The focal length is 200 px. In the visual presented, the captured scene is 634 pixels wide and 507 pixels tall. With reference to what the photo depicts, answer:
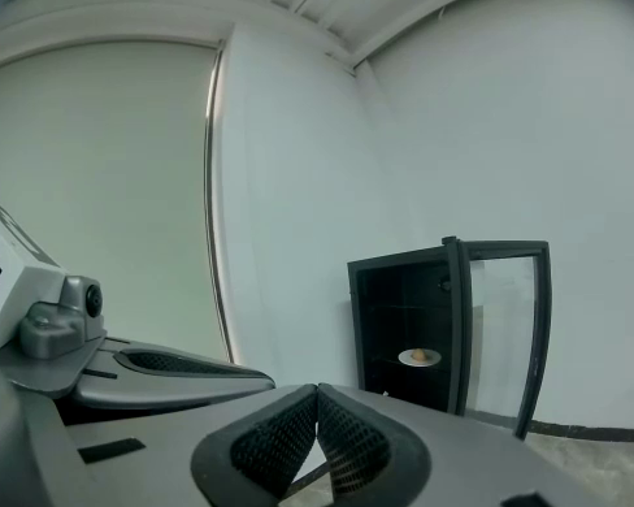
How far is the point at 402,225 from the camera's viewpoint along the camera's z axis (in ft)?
4.03

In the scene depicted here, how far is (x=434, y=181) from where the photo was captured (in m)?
1.07

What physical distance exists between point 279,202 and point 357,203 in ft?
1.56

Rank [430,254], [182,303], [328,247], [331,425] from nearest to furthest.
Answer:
[331,425] → [430,254] → [182,303] → [328,247]

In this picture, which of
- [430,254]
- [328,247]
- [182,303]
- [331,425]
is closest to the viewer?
[331,425]

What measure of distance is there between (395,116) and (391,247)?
37.46 inches

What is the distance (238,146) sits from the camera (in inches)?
29.60

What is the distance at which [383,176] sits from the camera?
130.5 centimetres

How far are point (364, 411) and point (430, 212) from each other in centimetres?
126.2

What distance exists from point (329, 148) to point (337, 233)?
19.10 inches

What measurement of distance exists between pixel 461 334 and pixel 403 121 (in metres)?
1.40

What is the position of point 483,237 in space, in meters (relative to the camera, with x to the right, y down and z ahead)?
(0.868, -0.114, 0.858)

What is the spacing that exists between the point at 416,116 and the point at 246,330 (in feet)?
5.18

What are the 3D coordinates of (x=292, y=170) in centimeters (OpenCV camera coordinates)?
(-10.8, -37.9, 88.2)

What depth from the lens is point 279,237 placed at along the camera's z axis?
791 mm

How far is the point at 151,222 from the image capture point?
2.047ft

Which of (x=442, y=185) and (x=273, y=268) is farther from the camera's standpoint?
(x=442, y=185)

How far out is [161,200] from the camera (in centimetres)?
65.5

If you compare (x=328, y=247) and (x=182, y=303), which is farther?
(x=328, y=247)

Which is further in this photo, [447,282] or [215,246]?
[215,246]

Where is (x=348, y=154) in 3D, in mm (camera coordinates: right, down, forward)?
(187, -597, 1133)

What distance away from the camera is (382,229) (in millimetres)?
1186

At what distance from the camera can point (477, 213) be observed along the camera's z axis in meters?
0.89
